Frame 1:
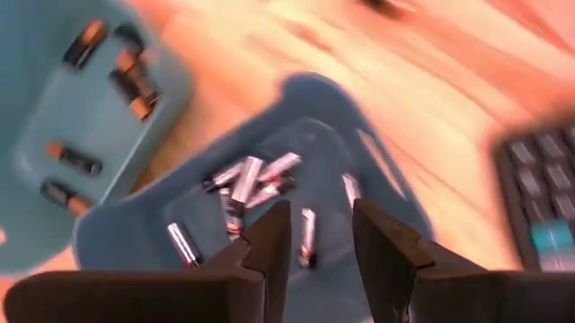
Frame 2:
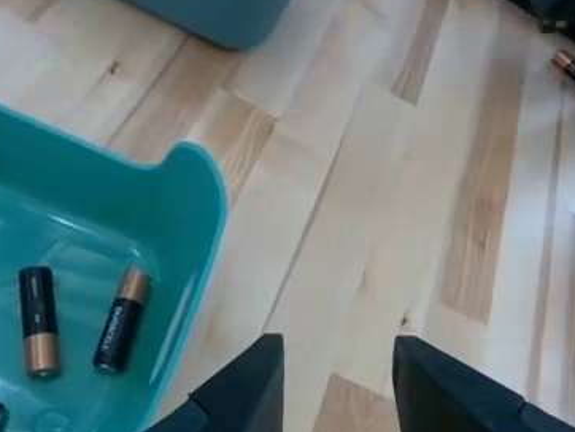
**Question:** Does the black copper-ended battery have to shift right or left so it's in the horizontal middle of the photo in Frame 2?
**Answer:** right

